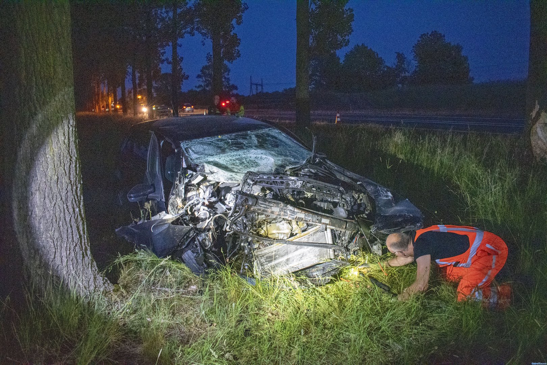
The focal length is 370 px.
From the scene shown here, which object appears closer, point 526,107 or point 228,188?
point 228,188

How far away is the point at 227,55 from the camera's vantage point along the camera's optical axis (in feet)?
67.9

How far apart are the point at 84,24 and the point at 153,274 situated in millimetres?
16610

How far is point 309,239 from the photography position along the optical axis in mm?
3326

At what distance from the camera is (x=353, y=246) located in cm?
337

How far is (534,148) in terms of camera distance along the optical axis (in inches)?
255

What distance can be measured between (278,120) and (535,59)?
14545mm

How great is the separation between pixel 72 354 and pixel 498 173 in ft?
20.6

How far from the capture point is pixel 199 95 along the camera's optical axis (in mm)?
54500

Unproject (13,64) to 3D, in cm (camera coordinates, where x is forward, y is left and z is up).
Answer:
(262, 182, 82)

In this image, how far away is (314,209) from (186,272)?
4.27 ft

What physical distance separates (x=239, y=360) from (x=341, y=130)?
32.3 ft

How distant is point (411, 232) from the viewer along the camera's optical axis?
11.0 ft

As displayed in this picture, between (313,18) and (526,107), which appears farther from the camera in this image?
(313,18)

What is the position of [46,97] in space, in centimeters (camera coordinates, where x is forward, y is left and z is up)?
(271, 164, 61)

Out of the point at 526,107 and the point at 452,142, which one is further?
the point at 452,142

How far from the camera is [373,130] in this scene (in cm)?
1173

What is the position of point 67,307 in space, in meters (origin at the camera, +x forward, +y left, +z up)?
(2.71, 1.49, -0.90)

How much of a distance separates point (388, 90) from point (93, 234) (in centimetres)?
3697

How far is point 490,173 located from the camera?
5.80 metres

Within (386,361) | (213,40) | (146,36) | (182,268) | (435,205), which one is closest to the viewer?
(386,361)

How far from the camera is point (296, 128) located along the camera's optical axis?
10.0 metres

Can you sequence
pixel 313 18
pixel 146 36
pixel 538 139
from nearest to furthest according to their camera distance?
pixel 538 139 → pixel 313 18 → pixel 146 36
